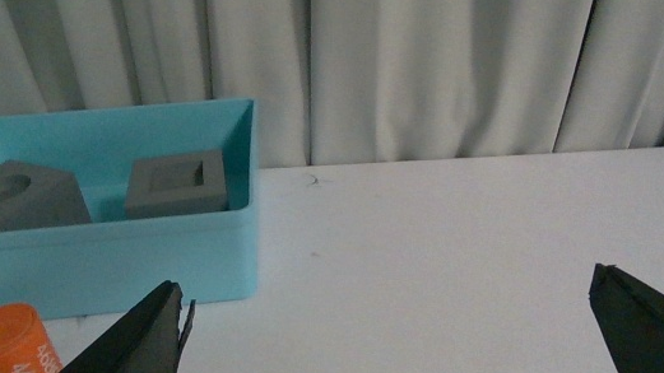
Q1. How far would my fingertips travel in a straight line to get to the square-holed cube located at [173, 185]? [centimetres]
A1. ~41 cm

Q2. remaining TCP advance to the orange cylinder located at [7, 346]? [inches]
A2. ~6 in

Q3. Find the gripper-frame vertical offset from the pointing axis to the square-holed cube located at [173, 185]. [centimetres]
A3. down: 18 cm

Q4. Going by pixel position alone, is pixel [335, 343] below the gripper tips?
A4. yes

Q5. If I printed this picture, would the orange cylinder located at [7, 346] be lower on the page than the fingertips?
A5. yes

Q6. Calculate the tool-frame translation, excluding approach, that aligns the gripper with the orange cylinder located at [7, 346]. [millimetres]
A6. left: 212 mm, down: 188 mm

